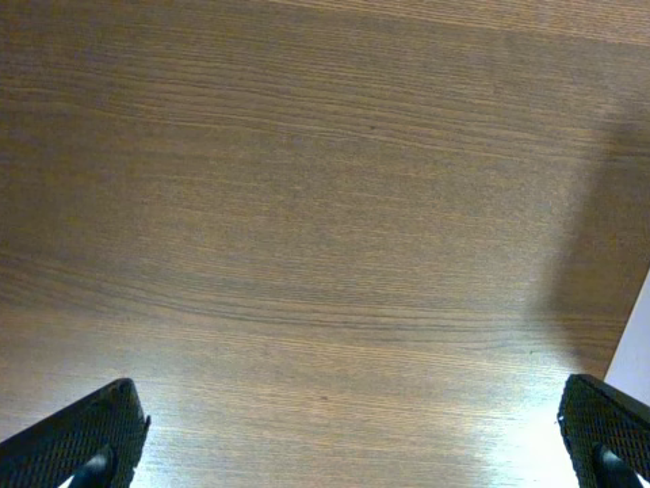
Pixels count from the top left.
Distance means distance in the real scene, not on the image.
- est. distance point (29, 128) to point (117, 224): 0.110 m
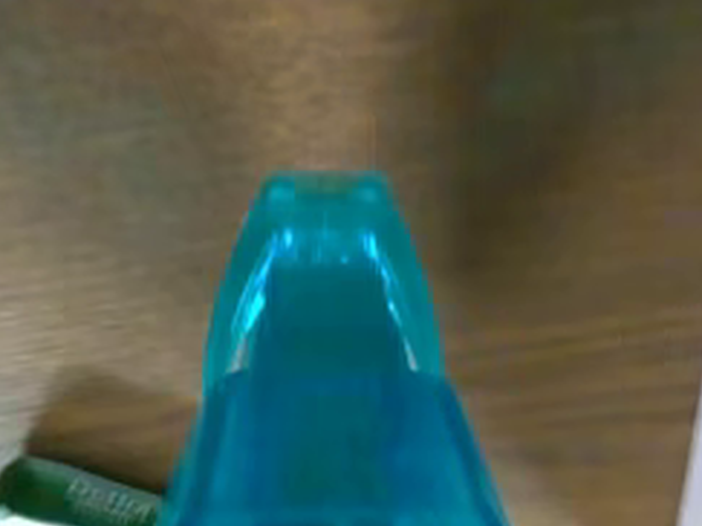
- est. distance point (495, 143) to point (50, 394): 0.123 m
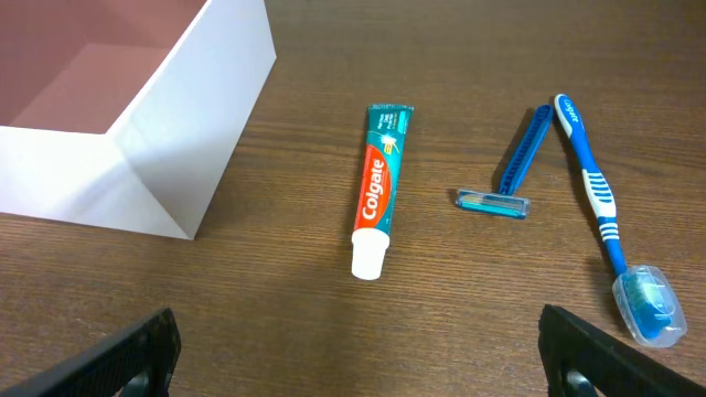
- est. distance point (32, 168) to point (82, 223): 0.060 m
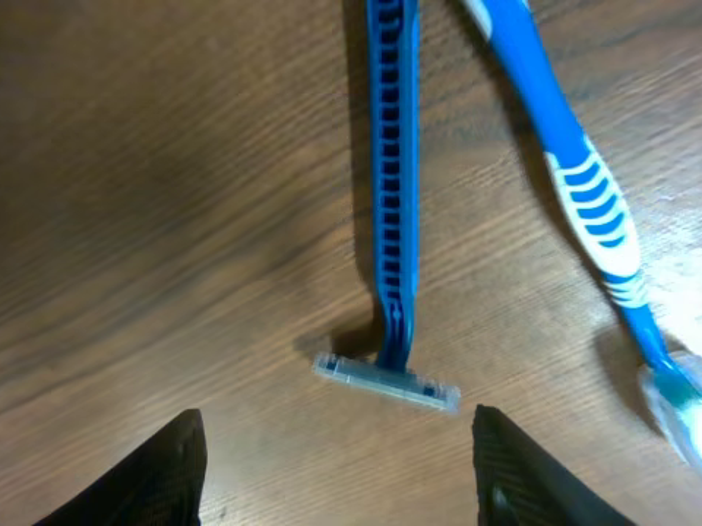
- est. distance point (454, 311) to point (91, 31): 0.130 m
